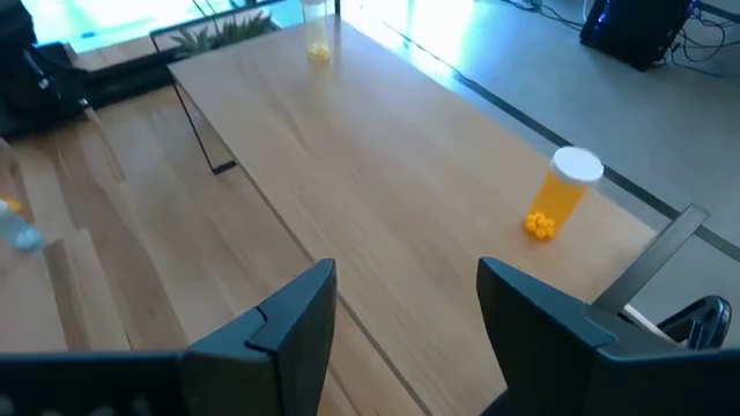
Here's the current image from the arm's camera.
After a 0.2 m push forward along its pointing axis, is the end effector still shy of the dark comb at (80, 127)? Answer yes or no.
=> Not visible.
